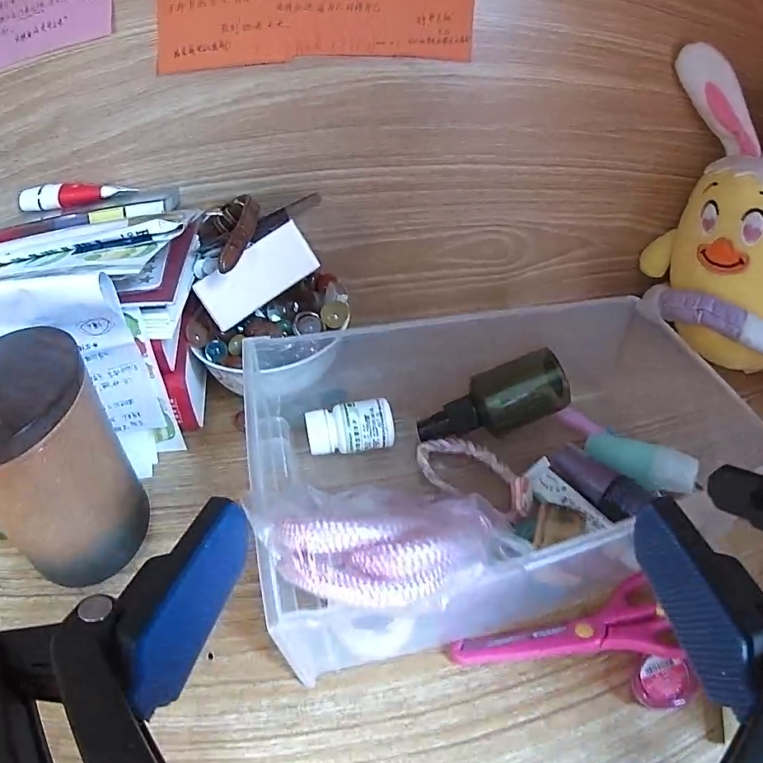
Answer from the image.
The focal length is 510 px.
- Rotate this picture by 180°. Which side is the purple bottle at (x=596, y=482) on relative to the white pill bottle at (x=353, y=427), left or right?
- left
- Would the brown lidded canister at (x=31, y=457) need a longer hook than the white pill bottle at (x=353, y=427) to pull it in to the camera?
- no
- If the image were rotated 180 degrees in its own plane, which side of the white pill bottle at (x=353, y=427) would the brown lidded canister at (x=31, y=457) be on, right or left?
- right
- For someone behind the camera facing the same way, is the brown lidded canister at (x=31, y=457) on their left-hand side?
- yes
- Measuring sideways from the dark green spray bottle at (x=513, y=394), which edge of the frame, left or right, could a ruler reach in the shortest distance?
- right
